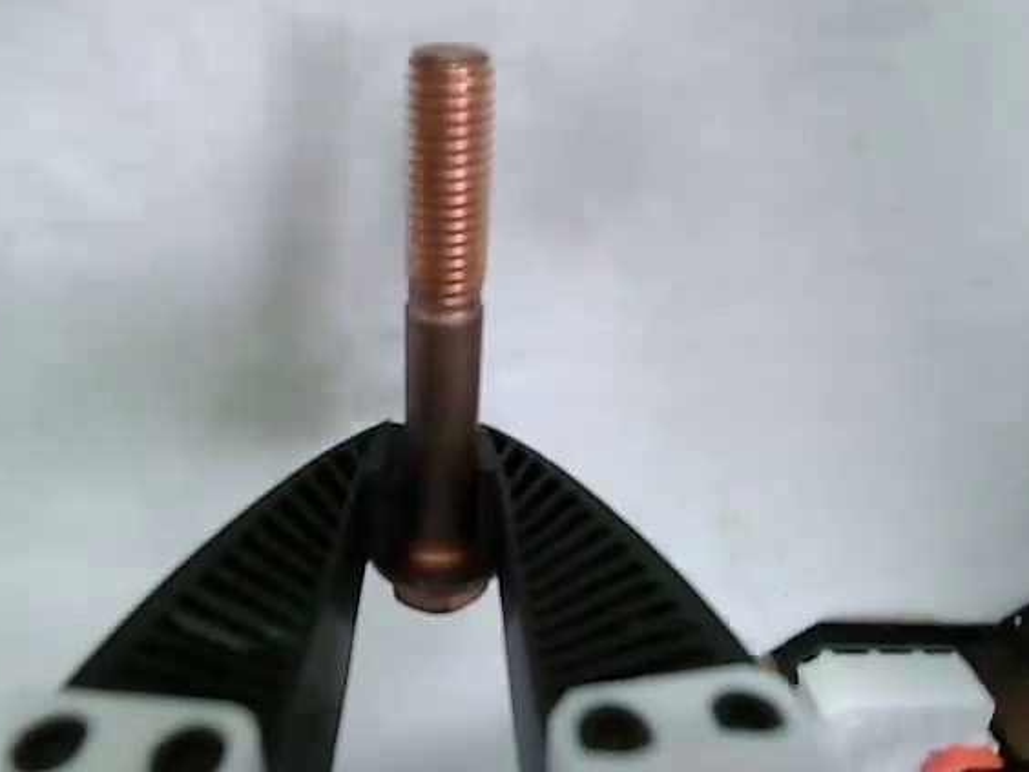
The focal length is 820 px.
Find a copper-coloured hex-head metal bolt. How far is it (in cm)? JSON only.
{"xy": [449, 73], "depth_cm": 9.5}
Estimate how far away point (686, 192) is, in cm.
13.1
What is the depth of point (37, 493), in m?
0.152
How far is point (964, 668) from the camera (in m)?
0.231
